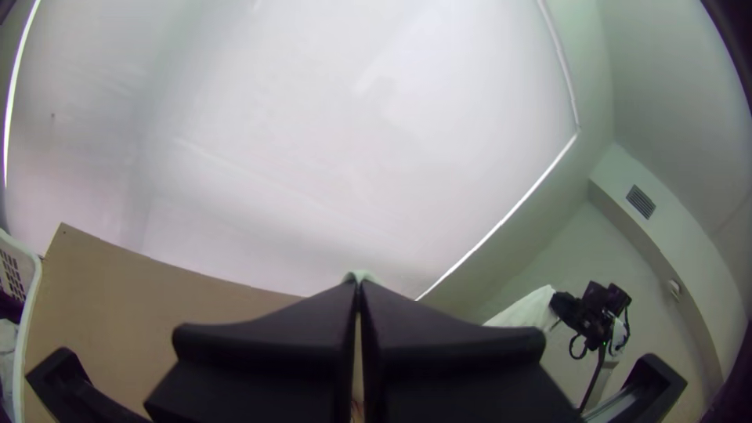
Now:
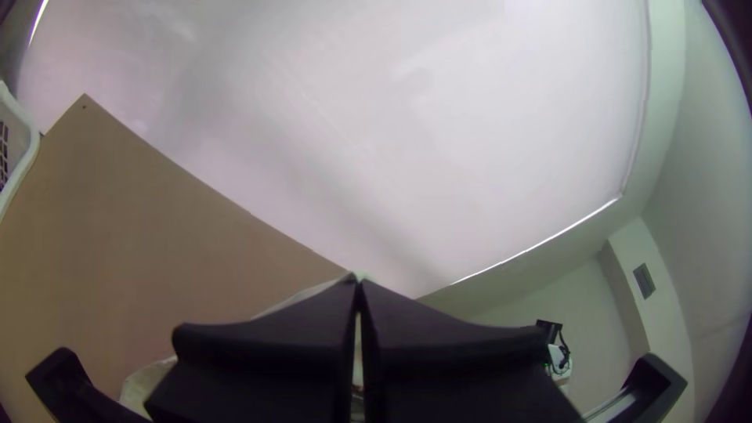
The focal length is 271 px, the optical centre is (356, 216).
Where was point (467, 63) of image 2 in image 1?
[337, 83]
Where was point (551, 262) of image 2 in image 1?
[540, 218]
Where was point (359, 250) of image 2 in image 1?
[335, 275]
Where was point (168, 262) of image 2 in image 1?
[157, 325]
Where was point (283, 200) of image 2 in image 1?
[247, 255]
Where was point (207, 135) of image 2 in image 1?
[167, 224]
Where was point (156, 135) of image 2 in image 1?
[131, 235]
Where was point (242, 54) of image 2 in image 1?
[163, 156]
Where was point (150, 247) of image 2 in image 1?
[141, 318]
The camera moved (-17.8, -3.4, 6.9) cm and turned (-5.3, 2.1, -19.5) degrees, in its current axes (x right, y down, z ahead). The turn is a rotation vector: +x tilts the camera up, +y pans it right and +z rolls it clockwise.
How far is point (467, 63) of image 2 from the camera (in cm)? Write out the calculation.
Match in image 1: (337, 83)
Lens distortion: too large to triangulate
Estimated depth ≈ 45.5 cm
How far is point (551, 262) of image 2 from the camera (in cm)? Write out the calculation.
Match in image 1: (540, 218)
Lens distortion: too large to triangulate
Estimated depth ≈ 131.1 cm
